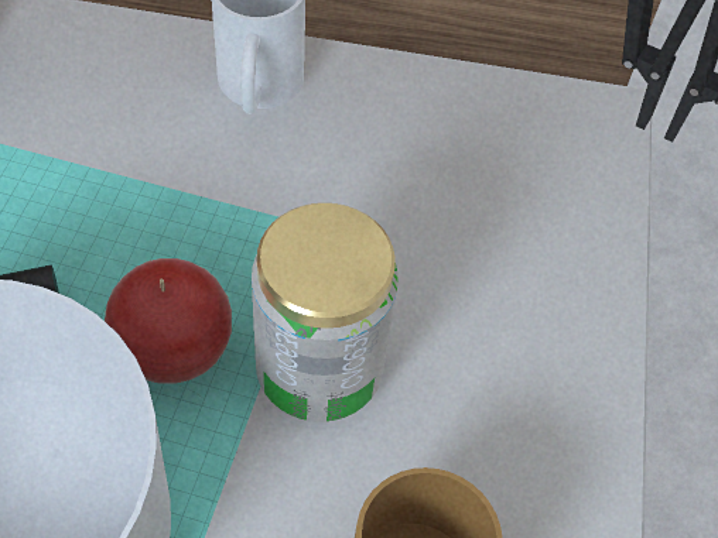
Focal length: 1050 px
### I'd like to know which is nearer the camera: the jar at (322, 309) or the mug at (259, 36).
the jar

### Work out how far the surface at (113, 533) is from the camera's viewpoint. (in cm)
Roughly 60.3 centimeters from the viewpoint.

### What's the camera depth reading for the surface at (283, 326) in cm?
Close to 56.4 centimeters.

### Measure the jar at (322, 309) to the mug at (259, 36), straight line. (in cm)
Straight line: 26.3 centimeters.

### How far does the surface at (488, 336) sit from the surface at (215, 295) in cm?
Close to 18.6 centimeters.

### How far is the surface at (180, 239) from where the picture was taken in cm?
I'd estimate 72.3 centimeters.

### Need depth of the surface at (488, 336) from the camera. (in cm)
Somewhere near 69.6 centimeters.

